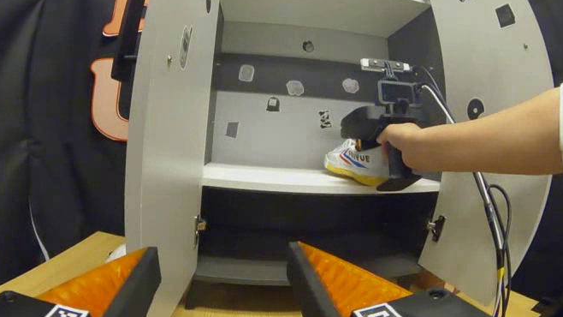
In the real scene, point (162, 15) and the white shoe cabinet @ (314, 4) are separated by 52.3 cm, point to point.
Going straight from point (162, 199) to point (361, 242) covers 55.5 cm.
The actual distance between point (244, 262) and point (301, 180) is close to 21.3 cm.
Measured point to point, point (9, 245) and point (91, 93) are 75.8 cm apart.
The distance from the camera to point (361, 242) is 64.7 cm.
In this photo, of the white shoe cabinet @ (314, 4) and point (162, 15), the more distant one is the white shoe cabinet @ (314, 4).
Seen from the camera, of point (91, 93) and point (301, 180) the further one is point (91, 93).
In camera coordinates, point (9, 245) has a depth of 57.8 cm.
